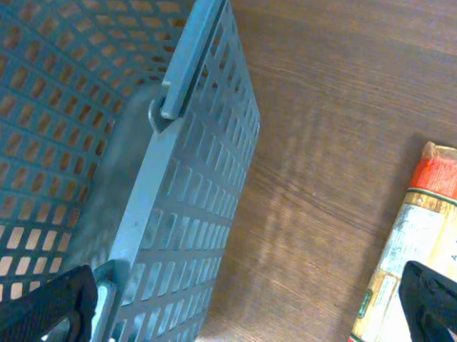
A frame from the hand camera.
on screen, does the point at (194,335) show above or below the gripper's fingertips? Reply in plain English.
In the shot, the point at (194,335) is below the gripper's fingertips.

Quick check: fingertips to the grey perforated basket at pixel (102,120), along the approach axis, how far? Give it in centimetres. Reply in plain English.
Around 37 centimeters forward.

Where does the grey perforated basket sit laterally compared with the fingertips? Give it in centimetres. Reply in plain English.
About 22 centimeters left.

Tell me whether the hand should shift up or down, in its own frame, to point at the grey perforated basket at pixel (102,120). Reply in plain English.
Move down.

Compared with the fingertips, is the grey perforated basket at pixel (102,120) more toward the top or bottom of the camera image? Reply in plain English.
The grey perforated basket at pixel (102,120) is nearer the top of the camera image than the fingertips.

